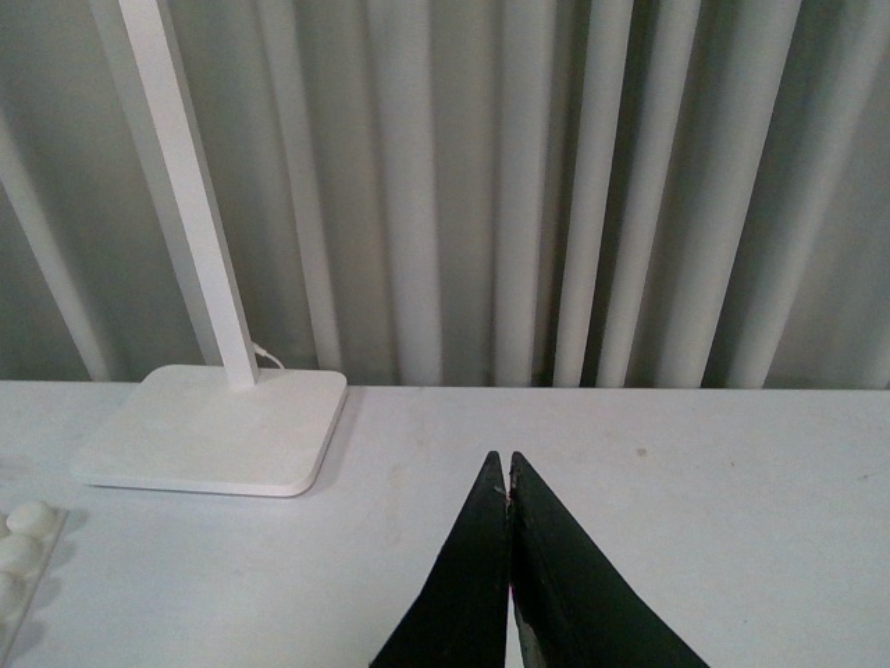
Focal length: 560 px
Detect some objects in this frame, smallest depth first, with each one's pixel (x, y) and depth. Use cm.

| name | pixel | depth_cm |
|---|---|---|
| white ball | [20, 554] | 37.3 |
| white egg tray | [29, 535] | 38.9 |
| white ball | [36, 519] | 39.3 |
| white desk lamp | [237, 427] | 49.1 |

